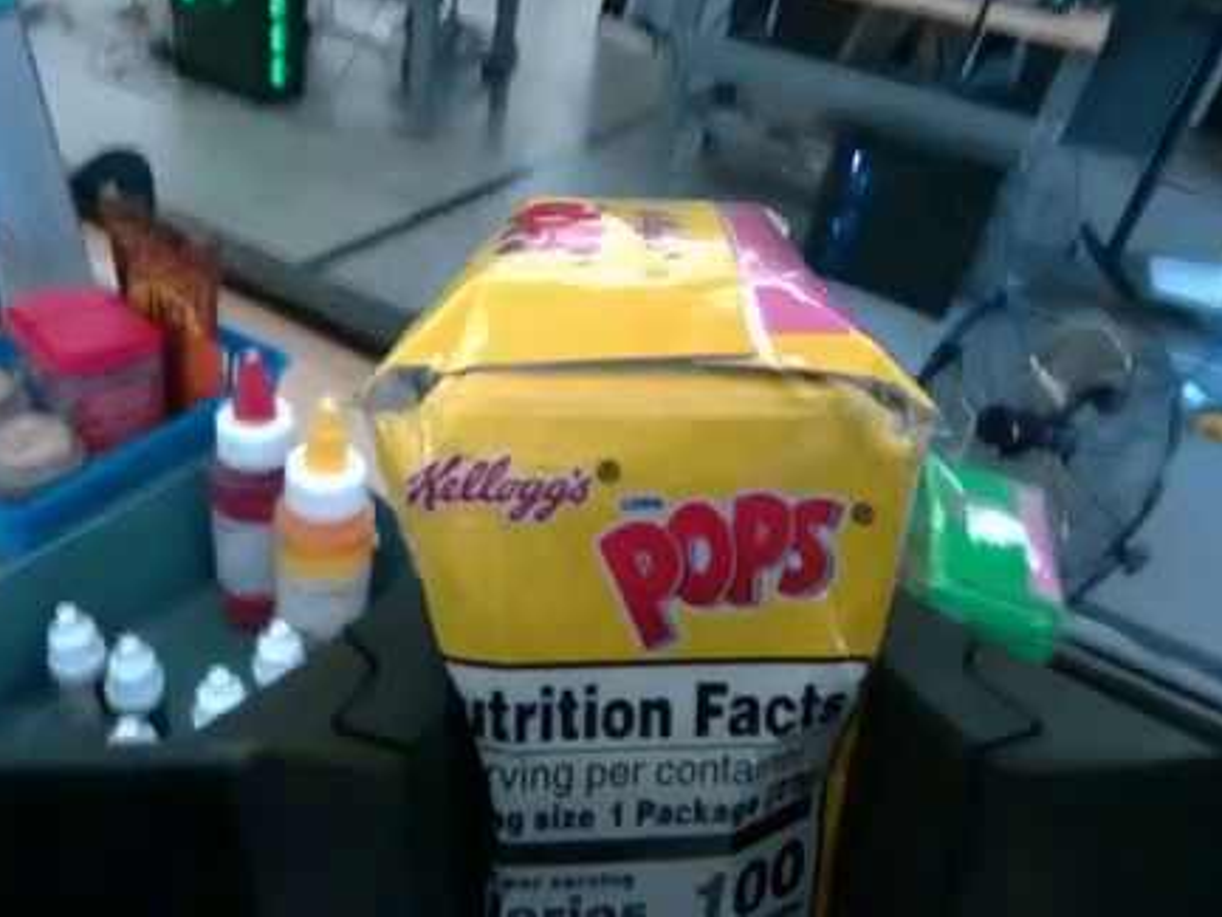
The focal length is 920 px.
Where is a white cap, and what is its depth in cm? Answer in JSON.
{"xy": [134, 672], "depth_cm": 29.8}
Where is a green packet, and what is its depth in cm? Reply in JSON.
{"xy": [980, 565], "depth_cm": 27.4}
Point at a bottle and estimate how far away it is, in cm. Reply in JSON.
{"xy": [258, 435], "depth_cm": 32.3}
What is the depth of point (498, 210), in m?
2.94
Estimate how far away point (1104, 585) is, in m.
1.84
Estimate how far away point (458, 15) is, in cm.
364.4
